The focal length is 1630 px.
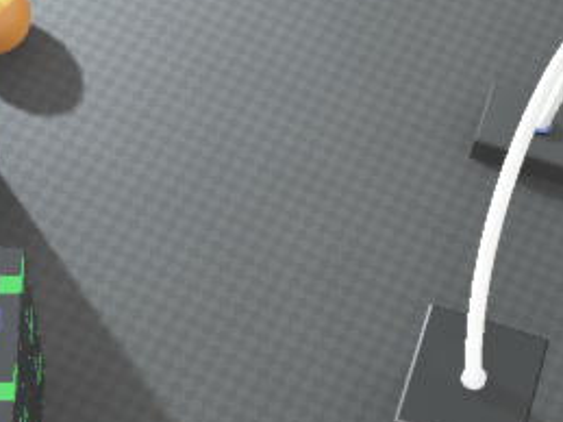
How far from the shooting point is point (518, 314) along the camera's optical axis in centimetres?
137.6

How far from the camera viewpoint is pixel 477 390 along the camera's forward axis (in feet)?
3.948

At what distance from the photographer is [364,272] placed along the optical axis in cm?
138.7

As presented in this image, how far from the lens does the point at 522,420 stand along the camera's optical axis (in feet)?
3.915

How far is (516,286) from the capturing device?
4.557ft

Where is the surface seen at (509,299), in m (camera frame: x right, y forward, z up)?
(0.194, 1.383, -0.075)

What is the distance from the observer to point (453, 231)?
55.58 inches

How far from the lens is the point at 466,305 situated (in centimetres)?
137.7

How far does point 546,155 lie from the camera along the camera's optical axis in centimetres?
141.7

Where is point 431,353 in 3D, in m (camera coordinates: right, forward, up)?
(0.112, 1.216, -0.106)

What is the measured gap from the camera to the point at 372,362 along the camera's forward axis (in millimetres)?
1346
